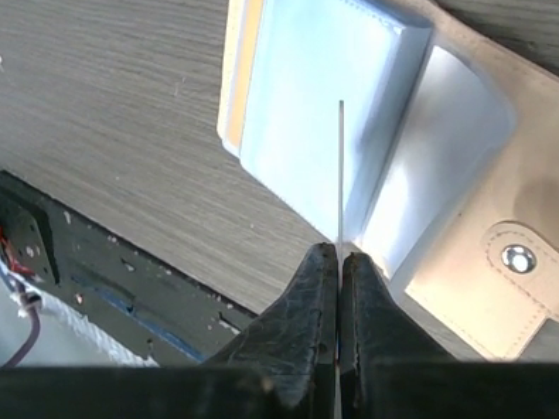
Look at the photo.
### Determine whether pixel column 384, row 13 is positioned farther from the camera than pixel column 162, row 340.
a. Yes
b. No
b

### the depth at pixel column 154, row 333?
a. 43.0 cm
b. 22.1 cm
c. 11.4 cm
a

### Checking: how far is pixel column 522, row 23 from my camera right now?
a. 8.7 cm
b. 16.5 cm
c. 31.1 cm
b

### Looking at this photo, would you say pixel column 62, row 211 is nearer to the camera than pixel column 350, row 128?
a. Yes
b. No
b

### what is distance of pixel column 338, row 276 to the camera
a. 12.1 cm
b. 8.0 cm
a

